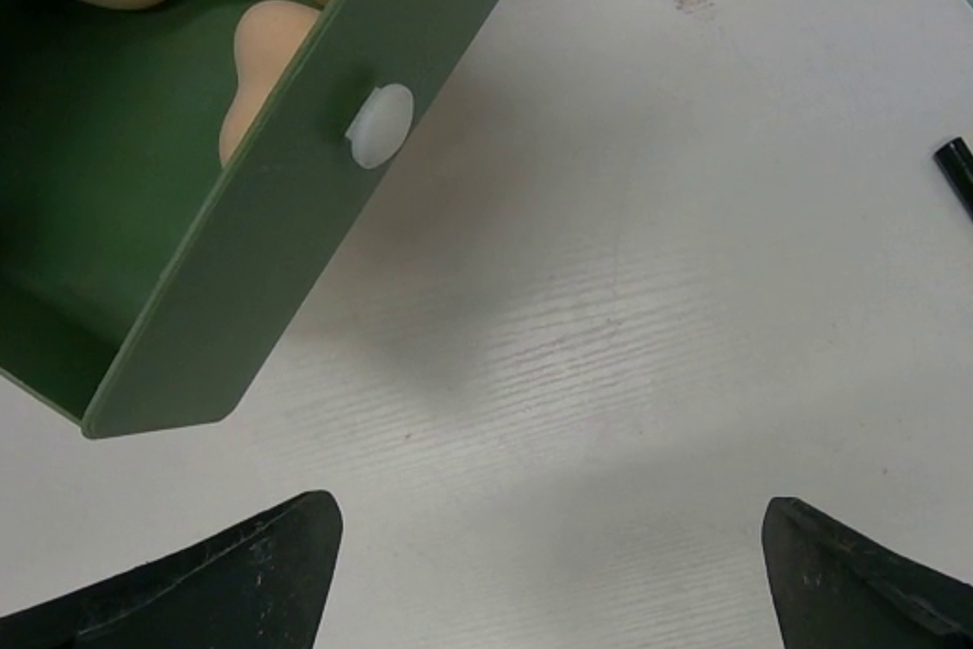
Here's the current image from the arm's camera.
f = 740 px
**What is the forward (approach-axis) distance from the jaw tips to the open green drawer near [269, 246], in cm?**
approximately 5.6 centimetres

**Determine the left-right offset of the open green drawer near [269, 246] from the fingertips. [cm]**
left by 6.6 centimetres

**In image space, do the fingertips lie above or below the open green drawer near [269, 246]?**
below

